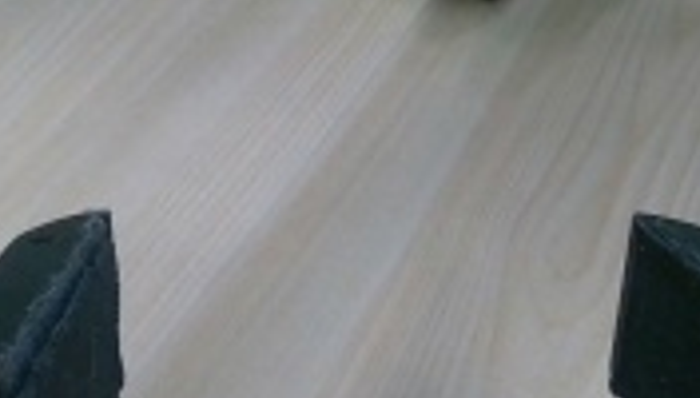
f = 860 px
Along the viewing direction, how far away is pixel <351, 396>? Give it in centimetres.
Approximately 17.4 centimetres
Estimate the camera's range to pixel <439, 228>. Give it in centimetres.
Approximately 20.6 centimetres
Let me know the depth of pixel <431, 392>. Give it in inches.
Approximately 7.0 inches
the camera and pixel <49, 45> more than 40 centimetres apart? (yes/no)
No
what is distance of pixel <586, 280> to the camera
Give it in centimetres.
Approximately 20.1 centimetres
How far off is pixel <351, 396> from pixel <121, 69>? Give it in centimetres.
Approximately 11.1 centimetres
